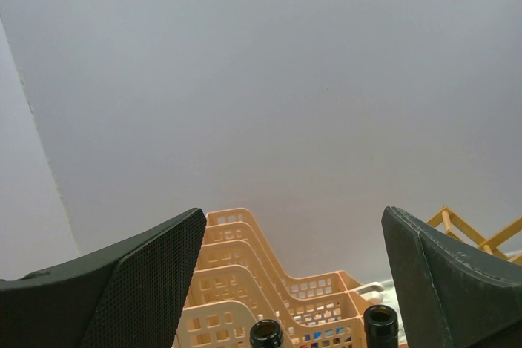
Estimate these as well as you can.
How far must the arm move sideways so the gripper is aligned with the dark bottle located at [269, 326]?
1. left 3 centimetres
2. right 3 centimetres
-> 1
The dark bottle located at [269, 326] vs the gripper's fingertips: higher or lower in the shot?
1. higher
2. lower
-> 2
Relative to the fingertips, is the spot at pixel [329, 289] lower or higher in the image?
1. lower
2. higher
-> 1
